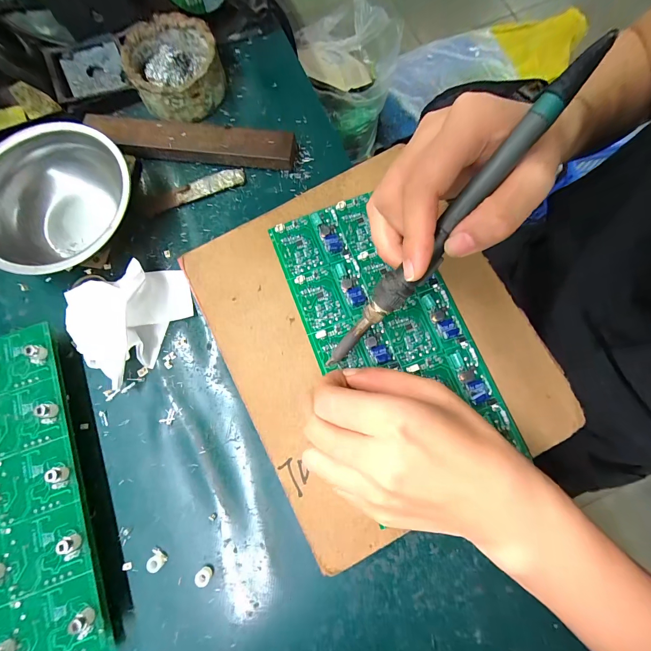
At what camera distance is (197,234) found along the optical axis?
0.288 meters

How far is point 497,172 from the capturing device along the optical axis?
0.531ft

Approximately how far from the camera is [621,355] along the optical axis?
26.1cm

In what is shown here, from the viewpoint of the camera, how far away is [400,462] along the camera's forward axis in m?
0.145

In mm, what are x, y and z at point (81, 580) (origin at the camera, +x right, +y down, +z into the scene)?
(-160, 167, 201)

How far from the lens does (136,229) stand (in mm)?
289

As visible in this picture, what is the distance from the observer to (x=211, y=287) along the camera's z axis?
25.6cm

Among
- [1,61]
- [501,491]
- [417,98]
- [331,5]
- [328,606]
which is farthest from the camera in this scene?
[331,5]

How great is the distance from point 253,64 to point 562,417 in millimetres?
422

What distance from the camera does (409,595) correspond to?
0.716 ft

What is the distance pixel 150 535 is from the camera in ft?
0.743

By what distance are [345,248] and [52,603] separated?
30.9cm

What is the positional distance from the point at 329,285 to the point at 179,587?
0.786 ft

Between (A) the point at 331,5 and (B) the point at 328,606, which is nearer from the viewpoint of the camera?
(B) the point at 328,606

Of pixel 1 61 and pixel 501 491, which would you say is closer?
pixel 501 491

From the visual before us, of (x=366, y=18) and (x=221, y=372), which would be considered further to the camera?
(x=366, y=18)

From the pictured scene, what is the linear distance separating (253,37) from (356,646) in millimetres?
538

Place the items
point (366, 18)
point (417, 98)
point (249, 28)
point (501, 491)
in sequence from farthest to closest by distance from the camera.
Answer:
point (417, 98)
point (366, 18)
point (249, 28)
point (501, 491)

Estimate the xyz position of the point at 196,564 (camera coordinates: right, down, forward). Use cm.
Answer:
(-9.2, 17.0, 22.2)

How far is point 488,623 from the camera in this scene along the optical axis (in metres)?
0.213

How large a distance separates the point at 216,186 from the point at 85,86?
169mm

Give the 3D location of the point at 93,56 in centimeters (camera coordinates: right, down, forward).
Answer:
(-23.2, -26.8, 32.7)

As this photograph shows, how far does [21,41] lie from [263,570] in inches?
18.79
